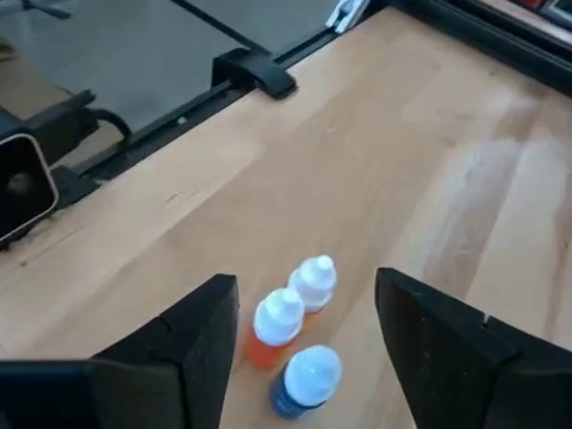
Operator: When you look at this photo, can you tell me which of the two, the spot at (317,179) or the spot at (349,322), is positioned farther away from the camera that took it?
Robot: The spot at (317,179).
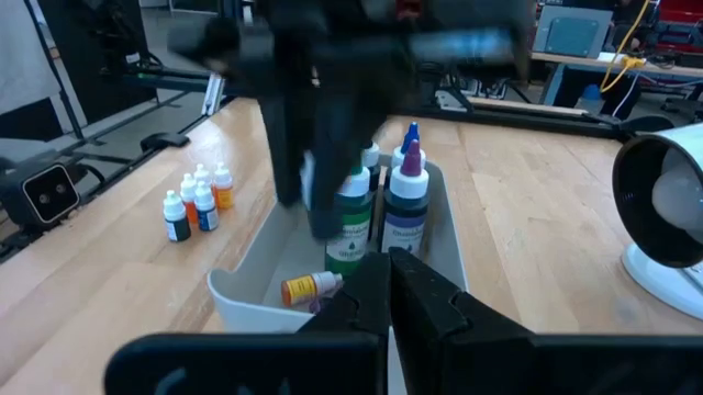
Operator: When you look at this photo, can you tell me which of the two, the spot at (499,22) or the spot at (433,213), is positioned farther away from the camera that took it?
Robot: The spot at (433,213).
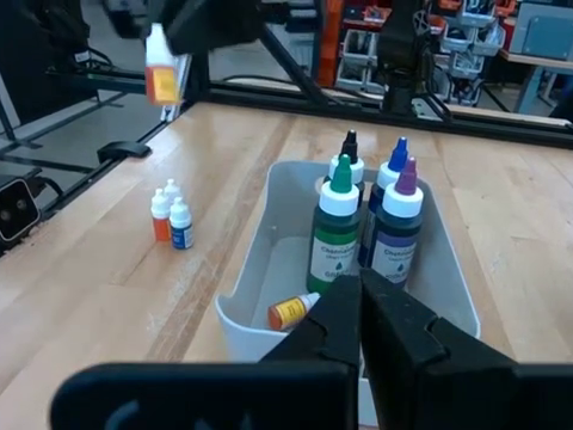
Operator: When you look at this photo, can you tell me which of the two, the spot at (568,329) or the spot at (159,178), is positioned farther away from the camera that took it?
Robot: The spot at (159,178).
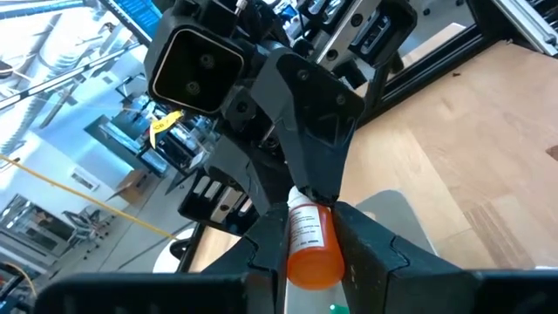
Operator: When you look at this photo, can you tell me which of the two, the spot at (375,44) or the spot at (222,248), is positioned farther away from the camera that took it?
Robot: The spot at (222,248).
